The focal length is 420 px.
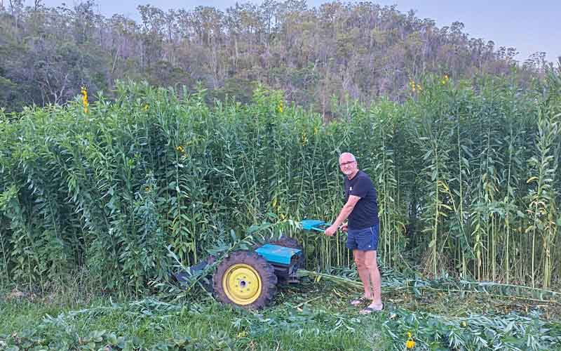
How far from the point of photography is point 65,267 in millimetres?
5215

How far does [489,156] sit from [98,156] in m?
4.55

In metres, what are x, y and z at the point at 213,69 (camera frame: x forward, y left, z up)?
(54.19, 8.68, 13.68)

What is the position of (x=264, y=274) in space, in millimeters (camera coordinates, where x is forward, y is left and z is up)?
(4348, 171, -1025)

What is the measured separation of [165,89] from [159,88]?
0.09 m

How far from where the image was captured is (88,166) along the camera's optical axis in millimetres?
4680

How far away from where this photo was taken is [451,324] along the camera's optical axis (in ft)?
12.0

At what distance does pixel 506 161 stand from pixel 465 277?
151 centimetres

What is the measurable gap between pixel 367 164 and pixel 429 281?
5.38ft

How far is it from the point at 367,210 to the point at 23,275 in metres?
4.30

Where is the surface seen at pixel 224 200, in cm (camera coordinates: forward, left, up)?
(539, 73, -32)

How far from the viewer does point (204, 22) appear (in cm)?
7131

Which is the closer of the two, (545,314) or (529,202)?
(545,314)

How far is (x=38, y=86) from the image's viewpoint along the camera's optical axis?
2712cm

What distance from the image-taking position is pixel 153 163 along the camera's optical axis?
4.89 meters

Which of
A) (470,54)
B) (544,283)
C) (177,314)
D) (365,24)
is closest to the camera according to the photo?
(177,314)

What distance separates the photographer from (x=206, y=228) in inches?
202

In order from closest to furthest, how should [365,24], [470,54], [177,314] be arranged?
[177,314] → [470,54] → [365,24]

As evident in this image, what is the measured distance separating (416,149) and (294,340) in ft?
10.3

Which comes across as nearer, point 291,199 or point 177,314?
point 177,314

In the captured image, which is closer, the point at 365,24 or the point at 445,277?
the point at 445,277

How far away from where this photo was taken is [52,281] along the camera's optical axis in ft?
17.3

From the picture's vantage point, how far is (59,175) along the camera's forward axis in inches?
199
